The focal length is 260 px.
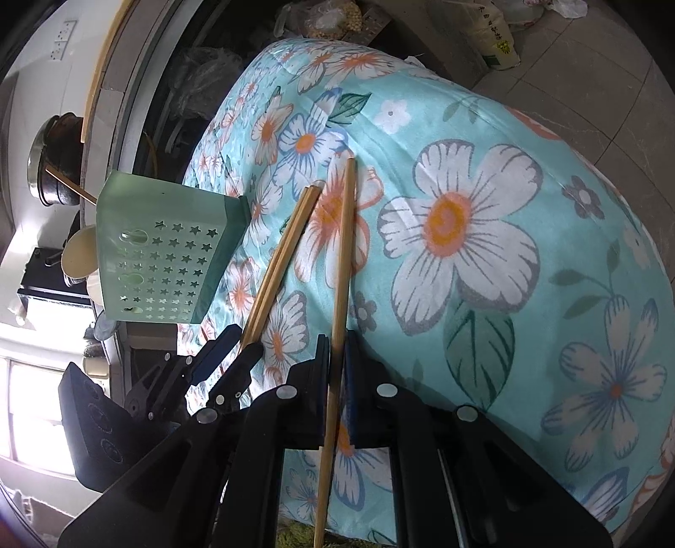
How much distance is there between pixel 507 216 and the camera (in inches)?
2.60

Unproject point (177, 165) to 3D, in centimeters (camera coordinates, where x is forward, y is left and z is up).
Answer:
(76.6, 57.9, 41.7)

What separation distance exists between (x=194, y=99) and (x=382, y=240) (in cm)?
60.1

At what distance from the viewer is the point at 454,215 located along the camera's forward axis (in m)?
0.08

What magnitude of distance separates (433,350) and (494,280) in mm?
31

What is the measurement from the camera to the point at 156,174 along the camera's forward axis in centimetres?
76.2

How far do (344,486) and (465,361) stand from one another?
0.286 ft

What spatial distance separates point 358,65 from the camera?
0.12 metres

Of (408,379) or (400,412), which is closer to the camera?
(400,412)

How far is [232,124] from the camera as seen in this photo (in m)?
0.27

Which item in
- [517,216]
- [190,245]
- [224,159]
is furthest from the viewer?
[224,159]

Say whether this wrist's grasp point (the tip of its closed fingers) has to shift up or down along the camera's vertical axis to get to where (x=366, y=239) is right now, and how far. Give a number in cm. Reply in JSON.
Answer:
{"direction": "up", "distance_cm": 5.3}

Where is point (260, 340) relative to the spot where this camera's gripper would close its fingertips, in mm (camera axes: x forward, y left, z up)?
(46, 53, -7)

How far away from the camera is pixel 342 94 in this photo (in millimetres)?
120

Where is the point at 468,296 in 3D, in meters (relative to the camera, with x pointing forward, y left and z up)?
(0.074, -0.042, -0.006)

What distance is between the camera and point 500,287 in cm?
6.6

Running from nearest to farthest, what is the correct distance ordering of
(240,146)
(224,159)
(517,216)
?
(517,216), (240,146), (224,159)

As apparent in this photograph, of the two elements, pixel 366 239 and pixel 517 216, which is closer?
pixel 517 216

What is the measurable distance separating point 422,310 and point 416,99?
90 millimetres

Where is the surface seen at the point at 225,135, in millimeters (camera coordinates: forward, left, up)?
(279, 141, 185)

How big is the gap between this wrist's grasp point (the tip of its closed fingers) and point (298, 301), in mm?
35

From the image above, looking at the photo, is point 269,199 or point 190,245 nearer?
point 269,199

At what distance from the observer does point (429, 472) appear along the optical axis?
0.146 ft

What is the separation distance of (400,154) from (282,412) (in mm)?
106

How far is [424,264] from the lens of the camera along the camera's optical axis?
0.286 ft

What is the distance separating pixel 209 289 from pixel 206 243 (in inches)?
2.63

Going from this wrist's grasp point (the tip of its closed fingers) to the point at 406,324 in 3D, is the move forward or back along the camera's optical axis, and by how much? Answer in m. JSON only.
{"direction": "back", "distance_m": 0.039}
